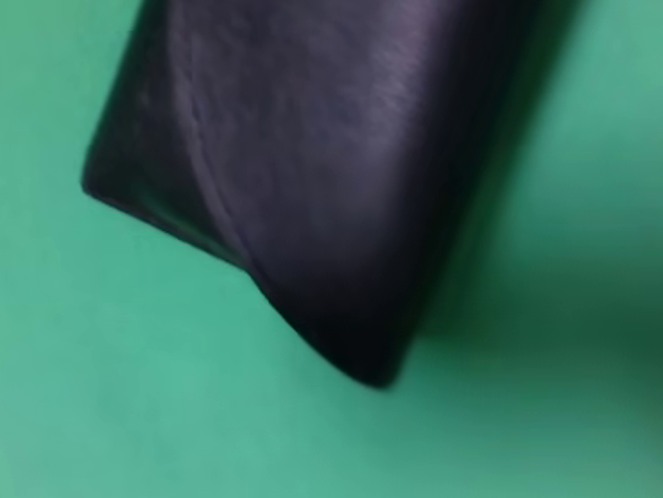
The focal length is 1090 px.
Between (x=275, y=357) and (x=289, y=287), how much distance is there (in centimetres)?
4.6

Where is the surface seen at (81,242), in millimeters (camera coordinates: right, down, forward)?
(-55, -1, 238)

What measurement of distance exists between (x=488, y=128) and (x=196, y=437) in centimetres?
10.2

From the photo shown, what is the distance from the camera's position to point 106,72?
22.8 centimetres

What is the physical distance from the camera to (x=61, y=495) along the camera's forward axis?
0.25 meters

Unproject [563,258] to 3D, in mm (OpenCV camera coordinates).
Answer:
(48, 2, 228)

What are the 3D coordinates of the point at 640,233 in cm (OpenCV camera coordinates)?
(6.3, -0.3, 22.5)

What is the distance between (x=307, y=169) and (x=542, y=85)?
57 mm

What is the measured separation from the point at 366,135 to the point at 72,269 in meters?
0.09

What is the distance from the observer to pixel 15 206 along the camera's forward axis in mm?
237

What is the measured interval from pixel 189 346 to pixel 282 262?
0.05 metres

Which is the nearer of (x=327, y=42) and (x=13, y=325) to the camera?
(x=327, y=42)

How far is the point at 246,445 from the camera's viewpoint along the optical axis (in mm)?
246

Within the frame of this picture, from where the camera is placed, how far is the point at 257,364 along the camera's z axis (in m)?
0.24

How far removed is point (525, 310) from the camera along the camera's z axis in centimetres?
23.1

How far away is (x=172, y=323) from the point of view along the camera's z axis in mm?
241

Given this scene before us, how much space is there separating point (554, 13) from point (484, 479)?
10.1cm

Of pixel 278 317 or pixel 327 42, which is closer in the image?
pixel 327 42

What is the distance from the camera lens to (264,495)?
0.816 feet

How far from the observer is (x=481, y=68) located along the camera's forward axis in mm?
186

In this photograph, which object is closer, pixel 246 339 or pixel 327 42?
pixel 327 42
